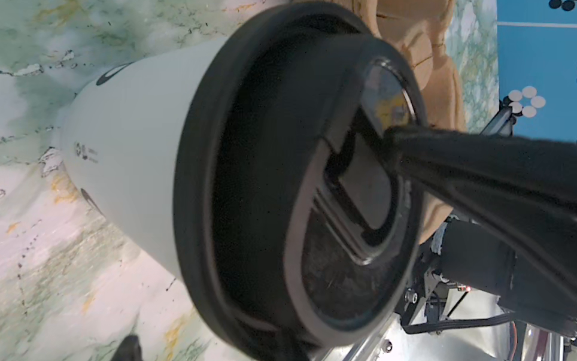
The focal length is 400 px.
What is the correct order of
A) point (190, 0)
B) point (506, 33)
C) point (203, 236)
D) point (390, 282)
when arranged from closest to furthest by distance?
point (203, 236) < point (390, 282) < point (190, 0) < point (506, 33)

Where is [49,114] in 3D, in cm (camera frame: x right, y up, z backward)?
(-9.9, 2.5, -14.9)

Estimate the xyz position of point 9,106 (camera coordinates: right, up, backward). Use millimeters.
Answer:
(-108, 26, -136)

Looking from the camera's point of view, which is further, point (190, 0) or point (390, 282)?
point (190, 0)

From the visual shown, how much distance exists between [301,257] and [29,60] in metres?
0.130

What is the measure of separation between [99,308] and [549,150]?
0.179 meters

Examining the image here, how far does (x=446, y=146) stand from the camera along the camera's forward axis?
3.73 inches

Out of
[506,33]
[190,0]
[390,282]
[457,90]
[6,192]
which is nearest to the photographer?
[390,282]

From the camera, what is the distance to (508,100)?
0.696 meters

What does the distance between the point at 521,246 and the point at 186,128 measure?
2.74 inches

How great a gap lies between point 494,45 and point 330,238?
633 mm

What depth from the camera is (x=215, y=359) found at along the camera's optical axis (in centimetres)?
25.4

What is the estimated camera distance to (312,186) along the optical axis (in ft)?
0.271

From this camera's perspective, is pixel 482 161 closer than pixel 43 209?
Yes

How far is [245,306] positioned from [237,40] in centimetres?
5.6

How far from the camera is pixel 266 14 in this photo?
0.316 ft

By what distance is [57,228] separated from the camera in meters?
0.160

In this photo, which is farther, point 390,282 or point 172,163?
point 390,282

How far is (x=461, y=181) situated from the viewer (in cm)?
9.6

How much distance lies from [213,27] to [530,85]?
0.608m

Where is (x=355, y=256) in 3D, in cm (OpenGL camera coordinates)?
(1.5, -1.6, -10.5)

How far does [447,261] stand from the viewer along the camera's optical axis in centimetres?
47.7

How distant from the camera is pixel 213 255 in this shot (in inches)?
3.37
